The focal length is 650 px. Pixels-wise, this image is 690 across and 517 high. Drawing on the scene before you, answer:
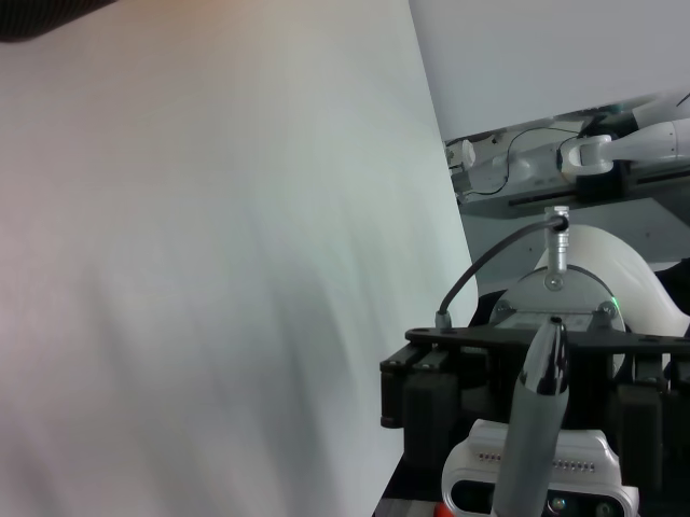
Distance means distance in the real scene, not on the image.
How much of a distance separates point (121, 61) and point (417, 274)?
0.372 metres

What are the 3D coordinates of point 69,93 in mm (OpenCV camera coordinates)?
(-119, -75, 295)

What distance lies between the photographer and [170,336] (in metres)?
0.330

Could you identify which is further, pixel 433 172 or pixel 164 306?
pixel 433 172

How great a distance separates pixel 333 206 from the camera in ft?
1.635

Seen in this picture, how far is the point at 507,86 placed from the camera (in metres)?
0.723

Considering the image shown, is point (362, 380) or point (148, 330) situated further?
point (362, 380)

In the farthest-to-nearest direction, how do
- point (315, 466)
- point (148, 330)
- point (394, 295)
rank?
point (394, 295), point (315, 466), point (148, 330)

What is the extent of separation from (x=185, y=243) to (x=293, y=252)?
0.105m

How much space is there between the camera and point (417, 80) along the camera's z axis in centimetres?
70.3

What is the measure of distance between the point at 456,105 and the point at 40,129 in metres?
0.554

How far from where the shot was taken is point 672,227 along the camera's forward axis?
1.809 m

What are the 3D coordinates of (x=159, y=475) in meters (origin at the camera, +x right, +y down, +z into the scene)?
(-0.084, 0.101, 0.311)

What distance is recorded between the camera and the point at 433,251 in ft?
2.220

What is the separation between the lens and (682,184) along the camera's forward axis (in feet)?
5.813

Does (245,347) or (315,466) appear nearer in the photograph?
(245,347)

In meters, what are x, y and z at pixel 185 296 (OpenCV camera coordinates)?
(-0.079, 0.019, 0.343)

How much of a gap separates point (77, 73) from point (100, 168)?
0.043m

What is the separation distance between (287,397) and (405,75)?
39.1cm

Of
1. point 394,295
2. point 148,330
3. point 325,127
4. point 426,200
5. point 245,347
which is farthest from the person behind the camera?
point 426,200

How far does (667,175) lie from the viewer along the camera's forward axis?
1782mm

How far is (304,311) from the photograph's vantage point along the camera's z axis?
1.453 ft

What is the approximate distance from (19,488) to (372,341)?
315 mm
